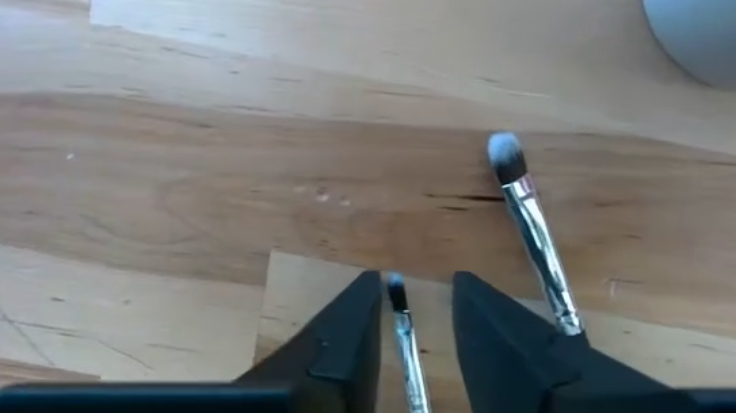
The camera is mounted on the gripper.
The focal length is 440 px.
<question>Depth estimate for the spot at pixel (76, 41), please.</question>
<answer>9.8 cm.</answer>
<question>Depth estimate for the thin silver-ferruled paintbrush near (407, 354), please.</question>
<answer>11.1 cm.</answer>
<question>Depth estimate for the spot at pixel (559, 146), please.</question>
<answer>9.9 cm.</answer>
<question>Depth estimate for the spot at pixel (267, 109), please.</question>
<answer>9.9 cm.</answer>
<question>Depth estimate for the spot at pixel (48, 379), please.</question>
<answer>11.9 cm.</answer>
